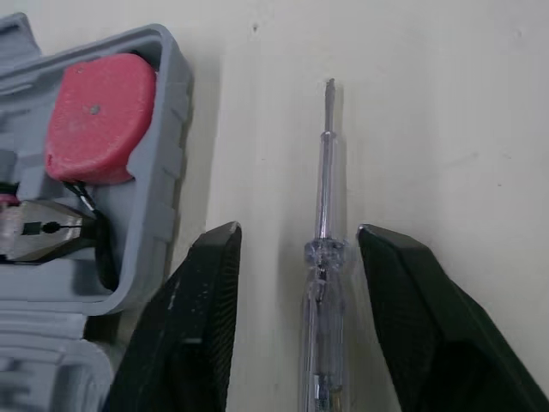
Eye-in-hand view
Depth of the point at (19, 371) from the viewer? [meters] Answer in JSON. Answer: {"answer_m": 0.123}
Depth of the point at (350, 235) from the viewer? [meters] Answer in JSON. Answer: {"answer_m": 0.109}
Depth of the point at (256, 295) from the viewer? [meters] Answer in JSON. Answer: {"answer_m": 0.112}
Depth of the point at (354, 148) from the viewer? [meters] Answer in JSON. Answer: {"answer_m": 0.115}
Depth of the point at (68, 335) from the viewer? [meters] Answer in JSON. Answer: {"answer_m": 0.114}
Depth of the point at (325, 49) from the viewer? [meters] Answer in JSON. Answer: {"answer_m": 0.133}
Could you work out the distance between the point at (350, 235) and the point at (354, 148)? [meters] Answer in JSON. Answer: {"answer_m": 0.030}
